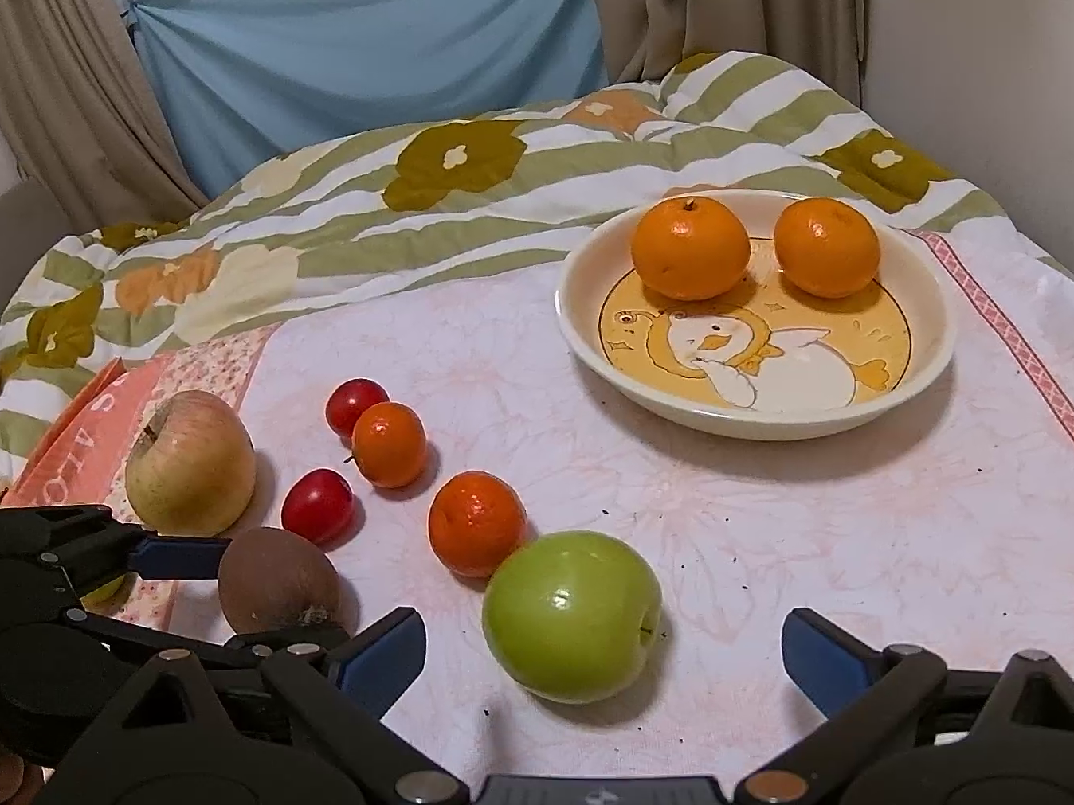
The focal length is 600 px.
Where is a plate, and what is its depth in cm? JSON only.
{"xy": [765, 359], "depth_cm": 27.1}
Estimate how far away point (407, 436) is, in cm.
24.3
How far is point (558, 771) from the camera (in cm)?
17.4
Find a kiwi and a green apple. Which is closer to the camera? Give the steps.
Kiwi: at (273, 579), depth ≈ 19.3 cm
Green apple: at (574, 603), depth ≈ 16.2 cm
Depths: 16.2 < 19.3
Closer: green apple
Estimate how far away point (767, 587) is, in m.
0.206
